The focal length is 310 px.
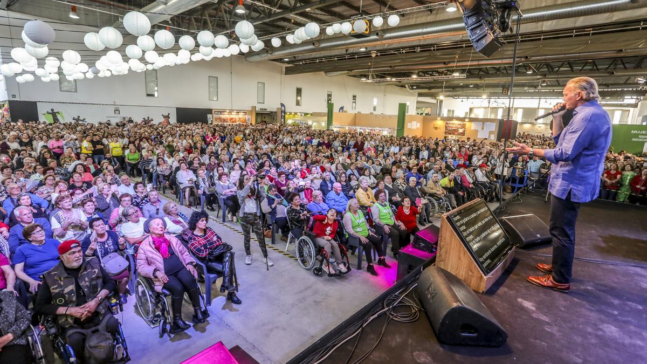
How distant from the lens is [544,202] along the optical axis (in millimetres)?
5422

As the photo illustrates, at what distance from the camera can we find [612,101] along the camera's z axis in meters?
27.8

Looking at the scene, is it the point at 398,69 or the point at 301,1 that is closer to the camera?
the point at 301,1

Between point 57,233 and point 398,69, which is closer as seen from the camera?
point 57,233

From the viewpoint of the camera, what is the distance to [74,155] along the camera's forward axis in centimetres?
769

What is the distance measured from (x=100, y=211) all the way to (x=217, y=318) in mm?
2636

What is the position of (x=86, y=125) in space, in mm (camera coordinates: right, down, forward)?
(-10500, -2508, 13711)

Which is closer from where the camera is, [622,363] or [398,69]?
[622,363]

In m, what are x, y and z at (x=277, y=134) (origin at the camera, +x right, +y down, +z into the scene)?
(-2.54, -2.62, 17.06)

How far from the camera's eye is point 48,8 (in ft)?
42.2

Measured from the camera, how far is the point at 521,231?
10.6 ft

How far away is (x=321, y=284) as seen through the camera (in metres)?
4.03

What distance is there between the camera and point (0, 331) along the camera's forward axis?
6.95 feet

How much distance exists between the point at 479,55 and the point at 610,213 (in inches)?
370

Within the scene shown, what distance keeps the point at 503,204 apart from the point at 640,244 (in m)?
1.74

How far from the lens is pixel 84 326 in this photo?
249 centimetres

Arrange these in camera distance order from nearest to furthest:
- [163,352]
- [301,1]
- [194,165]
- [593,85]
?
[593,85] < [163,352] < [194,165] < [301,1]

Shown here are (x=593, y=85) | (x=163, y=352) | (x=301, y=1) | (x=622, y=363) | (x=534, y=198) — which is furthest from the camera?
(x=301, y=1)

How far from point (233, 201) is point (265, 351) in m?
3.69

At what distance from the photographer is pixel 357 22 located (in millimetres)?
6297

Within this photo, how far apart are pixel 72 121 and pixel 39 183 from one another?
1292 cm

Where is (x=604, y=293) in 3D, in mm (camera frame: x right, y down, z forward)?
(2076, 826, 2289)

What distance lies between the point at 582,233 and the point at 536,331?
2.46m
